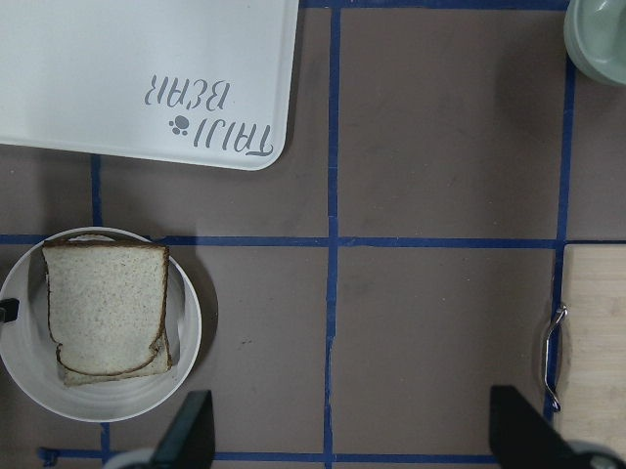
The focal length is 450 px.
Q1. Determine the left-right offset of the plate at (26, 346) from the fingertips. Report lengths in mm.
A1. 314 mm to the left

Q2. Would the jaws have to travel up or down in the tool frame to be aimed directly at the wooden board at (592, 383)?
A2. down

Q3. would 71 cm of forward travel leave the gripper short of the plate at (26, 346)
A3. no

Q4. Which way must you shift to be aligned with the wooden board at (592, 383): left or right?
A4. right

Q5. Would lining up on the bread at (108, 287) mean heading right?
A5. no

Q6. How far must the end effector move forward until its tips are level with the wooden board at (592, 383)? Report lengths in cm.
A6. 30.4 cm

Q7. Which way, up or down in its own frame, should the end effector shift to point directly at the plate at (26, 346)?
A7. down

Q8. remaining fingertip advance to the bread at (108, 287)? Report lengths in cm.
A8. 28.1 cm

